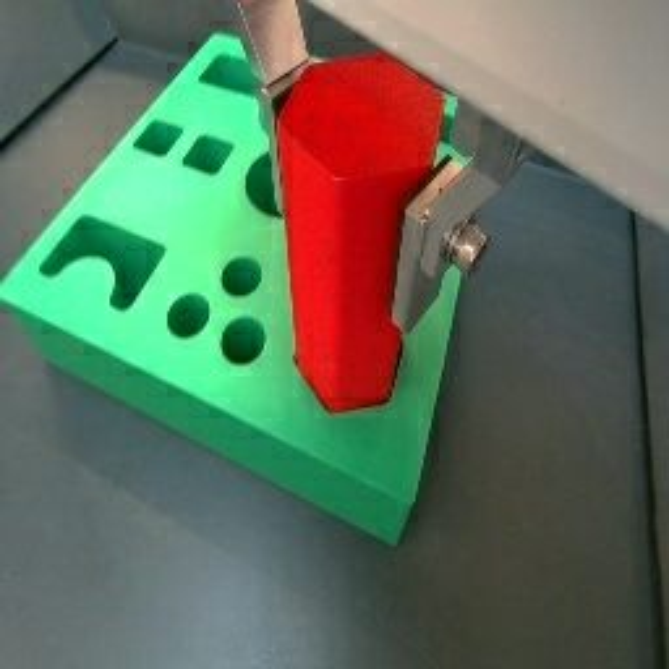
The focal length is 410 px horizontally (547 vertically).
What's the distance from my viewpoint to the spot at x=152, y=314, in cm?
20.6 cm
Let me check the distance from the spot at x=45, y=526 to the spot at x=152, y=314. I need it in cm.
9.9 cm
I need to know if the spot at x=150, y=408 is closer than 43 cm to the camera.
yes
